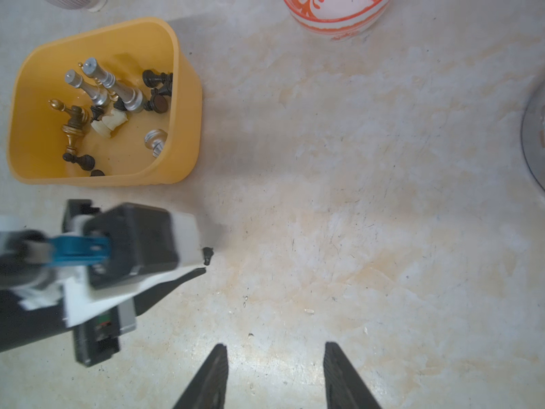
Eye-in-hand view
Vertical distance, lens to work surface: 24.5 centimetres
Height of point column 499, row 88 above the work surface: 0.0 centimetres
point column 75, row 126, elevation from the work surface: 2.0 centimetres
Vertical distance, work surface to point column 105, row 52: 4.4 centimetres
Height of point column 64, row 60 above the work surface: 4.7 centimetres
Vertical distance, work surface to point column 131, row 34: 5.9 centimetres
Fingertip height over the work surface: 14.9 centimetres
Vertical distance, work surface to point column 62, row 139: 2.0 centimetres
